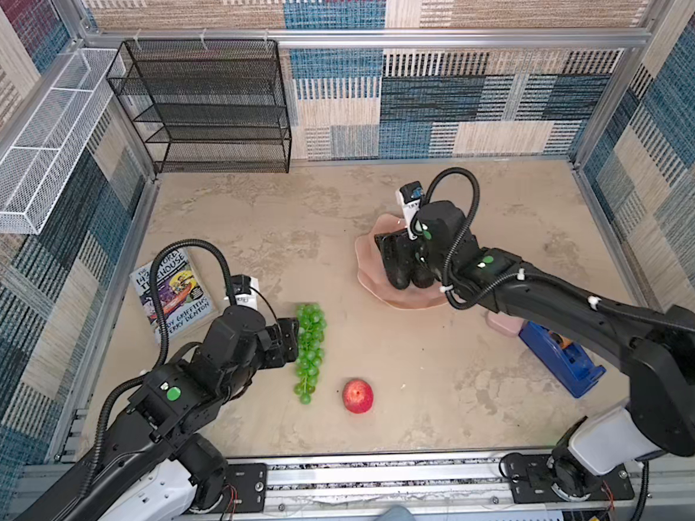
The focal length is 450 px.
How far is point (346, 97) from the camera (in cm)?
112.1
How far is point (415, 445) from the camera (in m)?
0.794
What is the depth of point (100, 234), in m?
1.027
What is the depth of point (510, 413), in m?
0.825
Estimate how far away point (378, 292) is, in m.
0.936
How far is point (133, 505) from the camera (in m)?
0.571
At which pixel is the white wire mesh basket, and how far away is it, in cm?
(19, 194), 71.8 cm
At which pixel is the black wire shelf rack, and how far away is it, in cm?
(199, 106), 112.9 cm
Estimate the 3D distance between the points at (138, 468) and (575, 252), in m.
0.960
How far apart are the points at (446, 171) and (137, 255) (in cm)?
76.4
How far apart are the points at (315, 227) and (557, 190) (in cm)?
63.8
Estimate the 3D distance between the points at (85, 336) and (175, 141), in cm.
50.9
